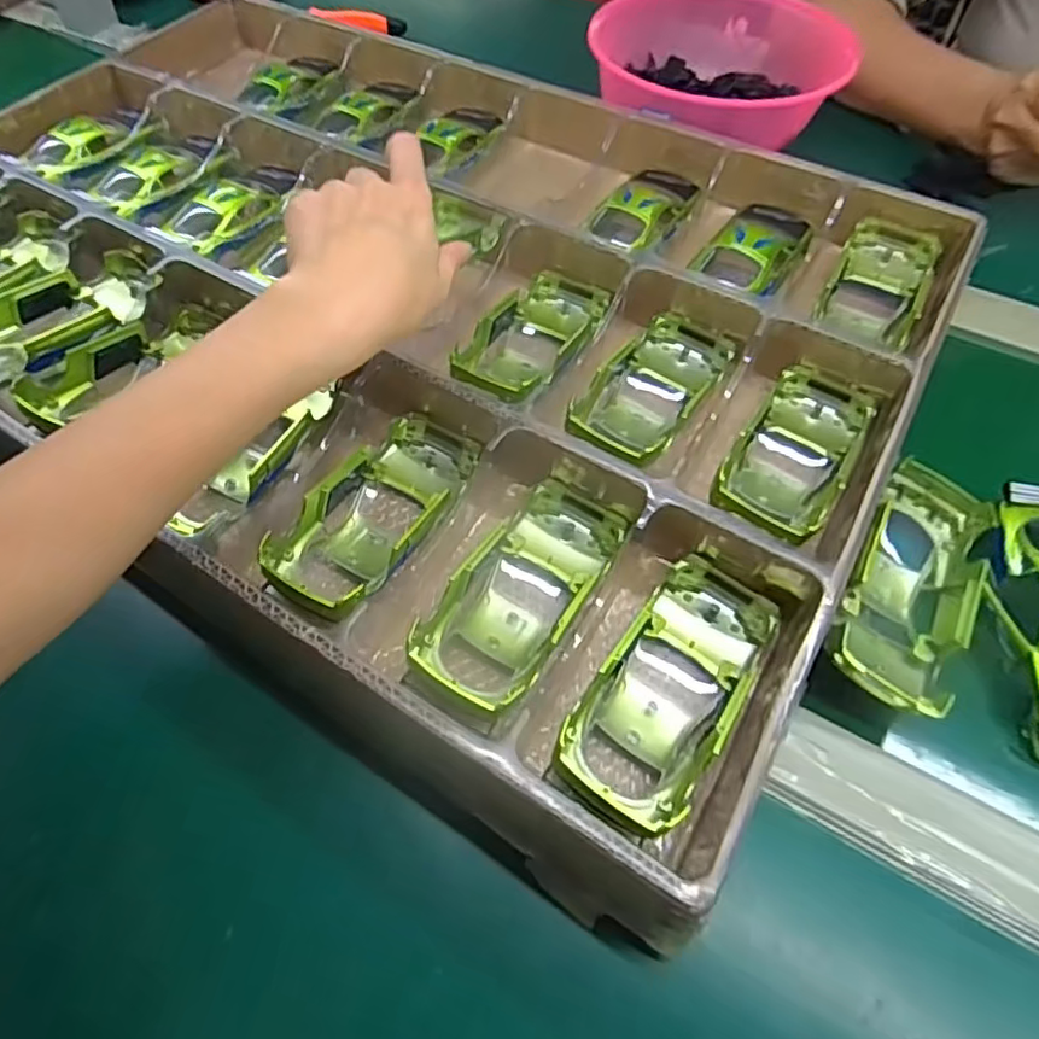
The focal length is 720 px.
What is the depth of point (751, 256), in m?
0.455
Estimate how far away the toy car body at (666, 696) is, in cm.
30.5
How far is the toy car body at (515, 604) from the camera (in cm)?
33.6
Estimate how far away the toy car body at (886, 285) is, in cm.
45.6
